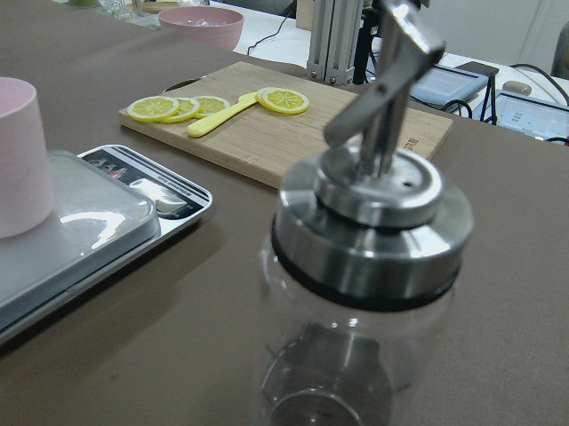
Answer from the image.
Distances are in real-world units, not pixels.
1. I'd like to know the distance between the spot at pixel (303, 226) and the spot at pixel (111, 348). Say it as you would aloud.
twenty-one centimetres
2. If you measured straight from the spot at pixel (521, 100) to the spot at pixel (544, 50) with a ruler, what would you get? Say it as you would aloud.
one hundred fifty-four centimetres
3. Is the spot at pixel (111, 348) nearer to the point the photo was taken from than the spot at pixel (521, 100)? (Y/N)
Y
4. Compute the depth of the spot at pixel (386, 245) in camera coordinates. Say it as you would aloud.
nine centimetres
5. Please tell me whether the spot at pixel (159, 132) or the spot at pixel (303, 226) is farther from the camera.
the spot at pixel (159, 132)
